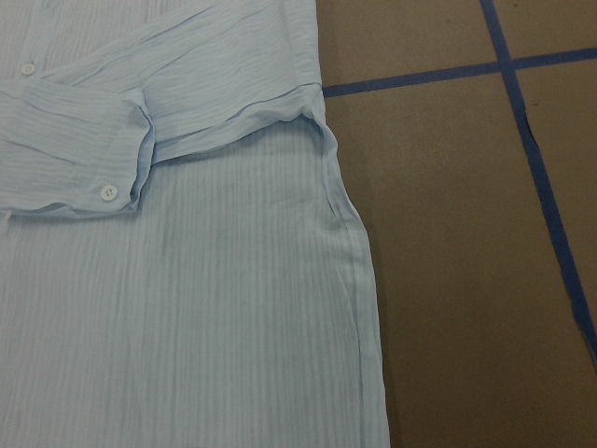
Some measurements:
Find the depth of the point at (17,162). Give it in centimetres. 34.9cm or so.
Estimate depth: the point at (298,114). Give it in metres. Approximately 0.322m.
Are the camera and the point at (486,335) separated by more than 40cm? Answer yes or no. No
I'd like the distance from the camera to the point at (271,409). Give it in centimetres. I'd say 26.2cm.
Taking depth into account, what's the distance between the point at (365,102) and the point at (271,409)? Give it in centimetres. About 22.9cm apart.
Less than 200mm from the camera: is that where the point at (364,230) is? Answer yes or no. No
